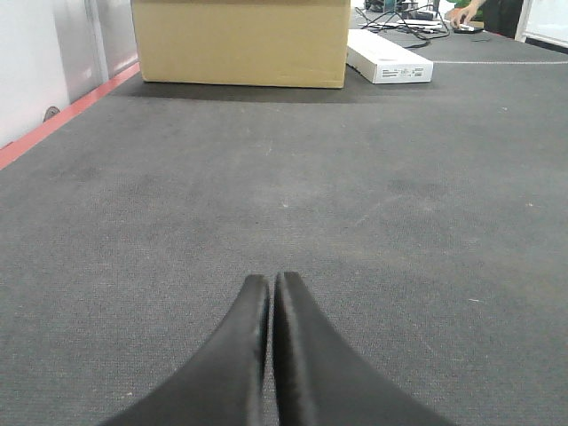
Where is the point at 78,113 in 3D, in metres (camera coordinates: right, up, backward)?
(-0.351, 0.143, -0.795)

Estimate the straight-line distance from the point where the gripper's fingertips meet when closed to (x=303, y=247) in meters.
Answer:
0.305

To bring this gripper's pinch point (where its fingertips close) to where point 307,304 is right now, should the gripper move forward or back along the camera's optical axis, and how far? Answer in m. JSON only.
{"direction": "back", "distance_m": 0.020}

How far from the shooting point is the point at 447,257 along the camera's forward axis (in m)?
0.409

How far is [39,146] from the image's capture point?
646 mm

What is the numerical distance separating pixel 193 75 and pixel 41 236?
63.6cm

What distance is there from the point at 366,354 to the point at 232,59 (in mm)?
787

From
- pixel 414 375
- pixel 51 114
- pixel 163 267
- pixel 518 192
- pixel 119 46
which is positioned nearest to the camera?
pixel 414 375

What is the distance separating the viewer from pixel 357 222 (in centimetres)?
46.6

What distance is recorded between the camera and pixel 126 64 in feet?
3.915

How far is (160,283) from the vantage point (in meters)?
0.373

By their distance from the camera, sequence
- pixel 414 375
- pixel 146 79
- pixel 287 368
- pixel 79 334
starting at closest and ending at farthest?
pixel 287 368 → pixel 414 375 → pixel 79 334 → pixel 146 79

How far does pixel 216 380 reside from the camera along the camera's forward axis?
0.228 feet

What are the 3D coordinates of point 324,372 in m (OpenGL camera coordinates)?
(0.008, -0.029, -0.072)

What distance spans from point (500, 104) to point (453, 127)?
0.700 ft

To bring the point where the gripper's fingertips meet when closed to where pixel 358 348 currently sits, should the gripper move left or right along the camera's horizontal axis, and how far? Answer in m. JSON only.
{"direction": "right", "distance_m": 0.060}

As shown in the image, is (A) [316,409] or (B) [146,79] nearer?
(A) [316,409]

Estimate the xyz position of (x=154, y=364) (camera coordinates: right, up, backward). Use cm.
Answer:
(-8.1, -11.6, -29.9)

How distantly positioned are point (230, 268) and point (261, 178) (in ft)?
0.628

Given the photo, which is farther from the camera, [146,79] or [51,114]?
[146,79]

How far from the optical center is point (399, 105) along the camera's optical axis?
0.869 metres

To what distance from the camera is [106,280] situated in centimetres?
37.5

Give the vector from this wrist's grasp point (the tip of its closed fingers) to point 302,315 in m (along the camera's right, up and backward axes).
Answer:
(0.006, 0.004, 0.028)

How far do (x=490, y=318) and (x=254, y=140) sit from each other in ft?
1.441

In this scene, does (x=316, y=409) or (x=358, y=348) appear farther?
(x=358, y=348)

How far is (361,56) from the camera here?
110.5 centimetres
